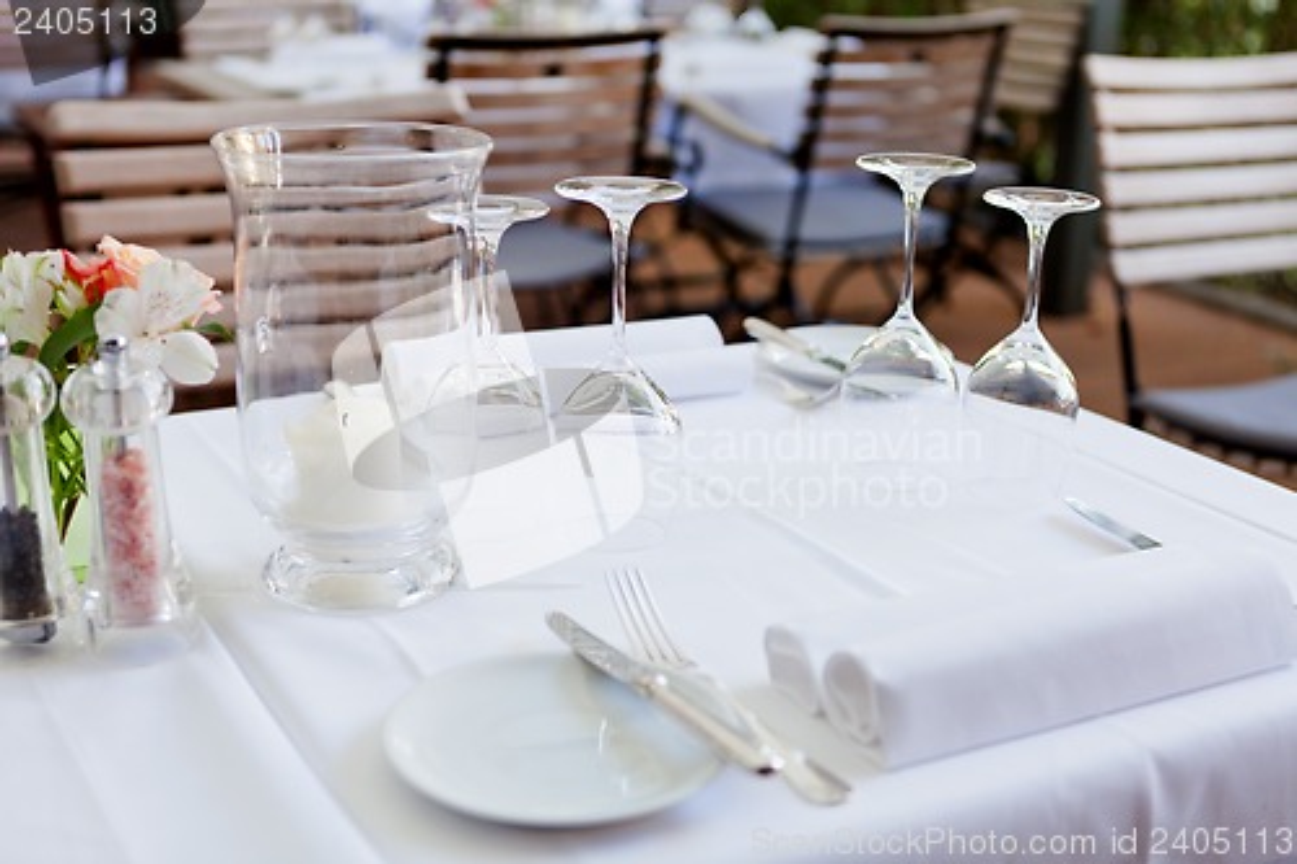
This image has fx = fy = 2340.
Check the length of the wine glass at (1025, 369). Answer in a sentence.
It's about 19.1 centimetres long.
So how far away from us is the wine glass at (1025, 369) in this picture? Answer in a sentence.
That's 142.4 centimetres.
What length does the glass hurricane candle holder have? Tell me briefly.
About 25.7 centimetres.
